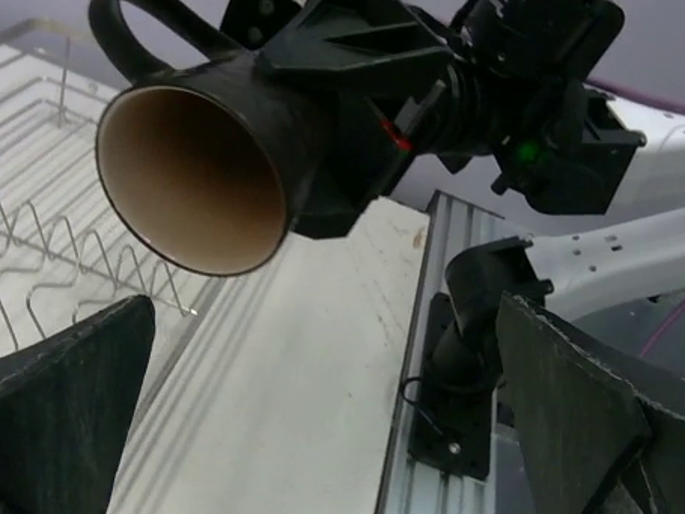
distance from point (158, 486) to point (134, 220) in cm? Format: JSON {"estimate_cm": 28.2}
Who is nearer to the camera, point (624, 55) or point (303, 508)? Format: JSON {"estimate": "point (303, 508)"}
Out of point (134, 220) and point (362, 353), which one is the farther away? Format: JSON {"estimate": "point (362, 353)"}
